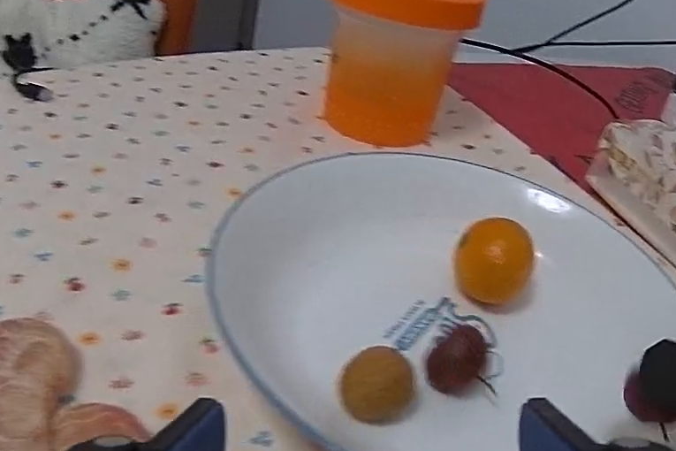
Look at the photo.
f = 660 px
> Horizontally, relative to the white plate at (330, 260), is the small orange at (497, 248) left or right in the picture?
right
> Is the small orange at (497, 248) too wide to fit in a gripper that opens to 1 cm? Yes or no?
Yes.
> Moving the orange-lidded cup toward the white plate at (330, 260): up or down, as seen in the picture?
down
